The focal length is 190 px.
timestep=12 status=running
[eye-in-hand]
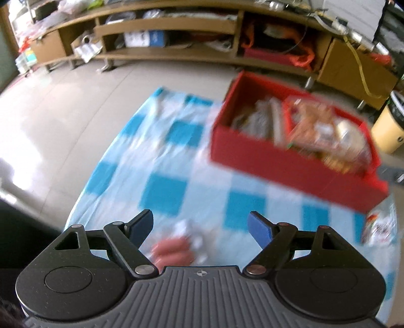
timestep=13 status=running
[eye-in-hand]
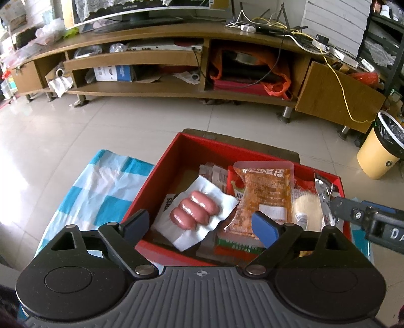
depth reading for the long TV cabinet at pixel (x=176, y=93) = 29 inches
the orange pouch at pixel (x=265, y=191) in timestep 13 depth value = 9 inches
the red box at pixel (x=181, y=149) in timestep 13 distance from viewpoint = 12 inches
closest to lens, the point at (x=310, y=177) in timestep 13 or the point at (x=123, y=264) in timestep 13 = the point at (x=123, y=264) in timestep 13
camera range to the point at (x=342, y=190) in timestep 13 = 9 inches
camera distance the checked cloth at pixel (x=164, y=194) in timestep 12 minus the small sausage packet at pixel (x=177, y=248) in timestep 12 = 2 inches
